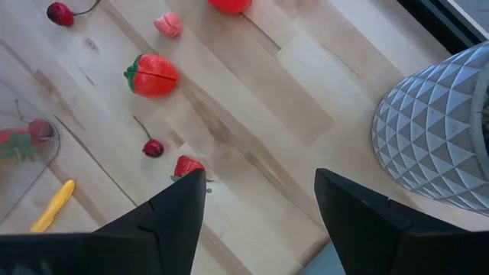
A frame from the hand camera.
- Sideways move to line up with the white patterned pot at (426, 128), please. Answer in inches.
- 4.7 inches to the right, more or less.
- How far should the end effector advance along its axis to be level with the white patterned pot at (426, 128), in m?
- That'd be 0.071 metres.
